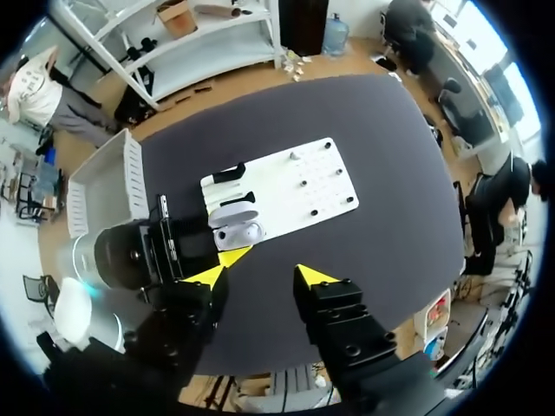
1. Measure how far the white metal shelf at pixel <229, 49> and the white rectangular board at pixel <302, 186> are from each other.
159.2 centimeters
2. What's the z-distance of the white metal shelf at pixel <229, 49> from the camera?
116.8 centimeters
